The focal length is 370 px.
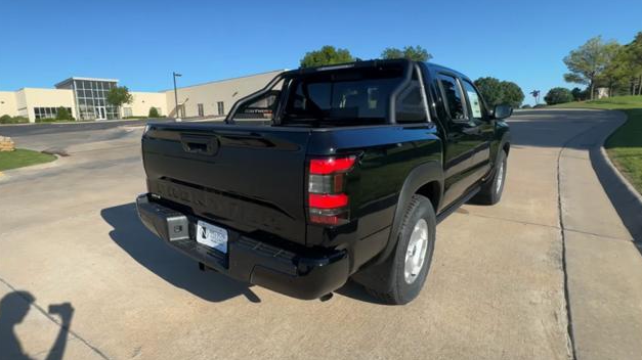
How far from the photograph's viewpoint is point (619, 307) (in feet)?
8.99

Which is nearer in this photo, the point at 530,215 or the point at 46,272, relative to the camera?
the point at 46,272

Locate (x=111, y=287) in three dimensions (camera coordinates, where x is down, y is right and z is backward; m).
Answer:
(0.91, -1.76, -3.15)

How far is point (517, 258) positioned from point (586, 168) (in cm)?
607

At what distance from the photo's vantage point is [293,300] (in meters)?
2.96

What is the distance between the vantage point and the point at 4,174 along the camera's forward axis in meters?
8.76

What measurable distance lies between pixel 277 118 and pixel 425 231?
6.25 feet

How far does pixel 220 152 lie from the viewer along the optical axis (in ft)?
7.74

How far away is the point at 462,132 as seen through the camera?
3.59m

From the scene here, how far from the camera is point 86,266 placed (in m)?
3.57

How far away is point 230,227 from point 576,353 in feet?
7.44

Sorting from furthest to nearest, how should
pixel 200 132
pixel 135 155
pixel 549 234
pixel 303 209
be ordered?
pixel 135 155 → pixel 549 234 → pixel 200 132 → pixel 303 209

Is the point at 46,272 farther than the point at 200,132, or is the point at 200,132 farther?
the point at 46,272

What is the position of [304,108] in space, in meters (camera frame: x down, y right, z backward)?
(-0.73, -0.17, -3.83)

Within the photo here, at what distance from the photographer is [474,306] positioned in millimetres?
2799

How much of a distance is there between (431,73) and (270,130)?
187 centimetres

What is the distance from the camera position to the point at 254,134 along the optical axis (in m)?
2.16

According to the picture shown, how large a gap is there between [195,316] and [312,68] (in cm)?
247

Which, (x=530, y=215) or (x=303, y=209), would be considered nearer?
(x=303, y=209)

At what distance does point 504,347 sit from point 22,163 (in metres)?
12.5

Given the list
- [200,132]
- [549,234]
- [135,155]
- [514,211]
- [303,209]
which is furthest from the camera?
[135,155]

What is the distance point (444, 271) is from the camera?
3375 mm

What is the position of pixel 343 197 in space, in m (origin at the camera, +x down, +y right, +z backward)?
(0.10, 0.12, -2.02)
